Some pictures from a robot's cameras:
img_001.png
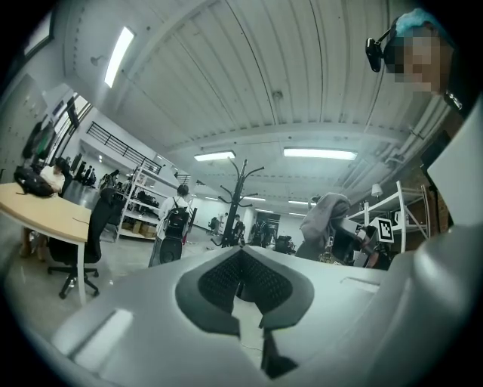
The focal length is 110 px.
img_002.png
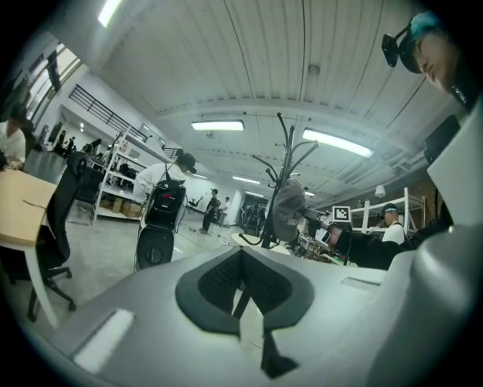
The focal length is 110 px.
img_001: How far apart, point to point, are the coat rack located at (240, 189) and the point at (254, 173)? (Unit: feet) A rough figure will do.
9 ft
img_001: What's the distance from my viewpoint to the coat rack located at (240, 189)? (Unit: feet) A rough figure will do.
3 ft
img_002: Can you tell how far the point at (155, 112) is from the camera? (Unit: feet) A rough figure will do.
8 ft
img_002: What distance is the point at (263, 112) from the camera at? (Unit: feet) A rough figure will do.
6 ft
